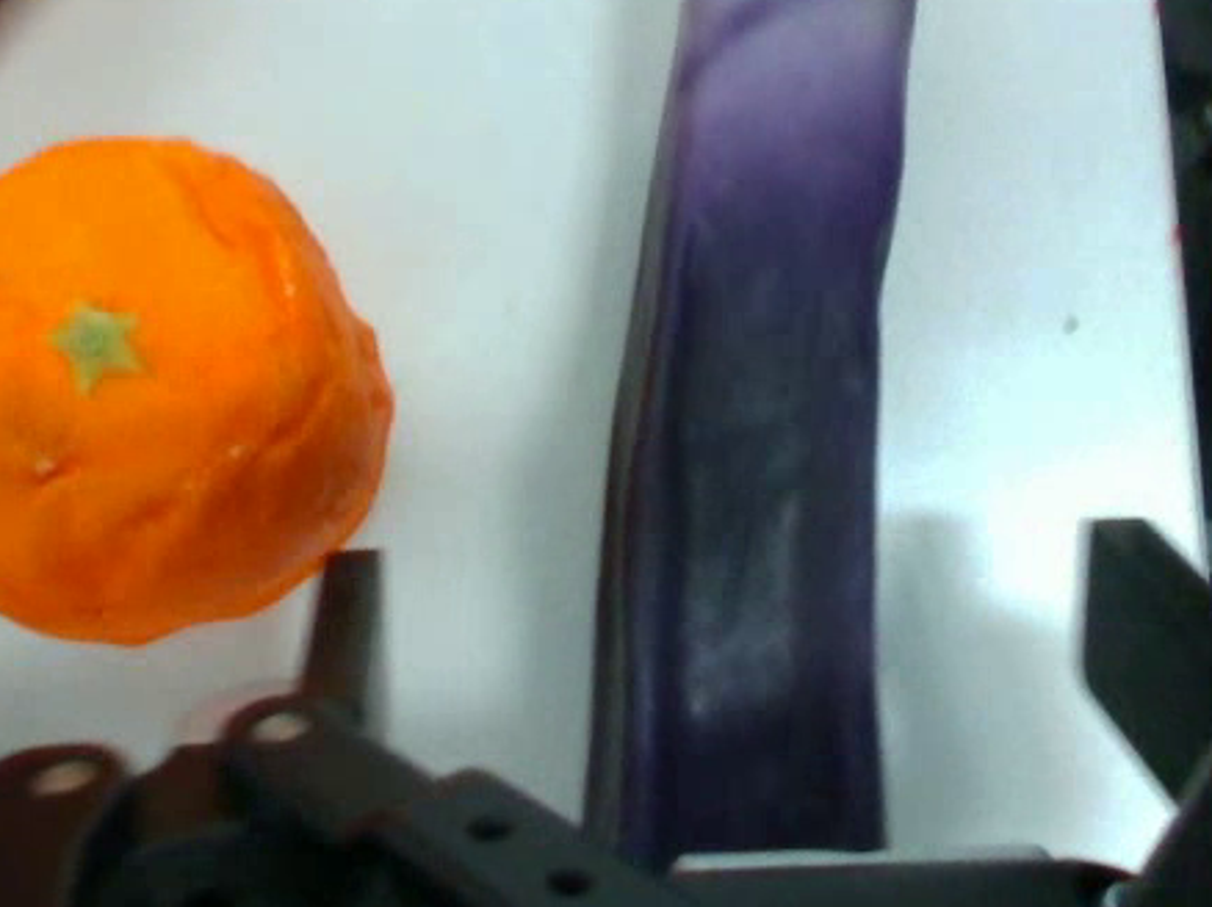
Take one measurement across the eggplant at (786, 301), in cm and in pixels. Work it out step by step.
Physical size ≈ 3.2 cm
Edge pixels: (635, 296), (879, 305)
Size in pixels = sqrt((879 - 635)^2 + (305 - 296)^2) = 244 px
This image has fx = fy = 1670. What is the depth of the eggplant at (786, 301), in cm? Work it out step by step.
Distance from the camera = focal length * physical size / size in pixels = 1670 * 3.2 / 244 = 21.9 cm
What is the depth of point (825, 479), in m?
0.213
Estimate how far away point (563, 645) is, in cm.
23.2
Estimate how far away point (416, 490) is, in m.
0.235
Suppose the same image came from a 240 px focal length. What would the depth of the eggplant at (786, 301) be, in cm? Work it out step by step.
Distance from the camera = focal length * physical size / size in pixels = 240 * 3.2 / 244 = 3.1 cm
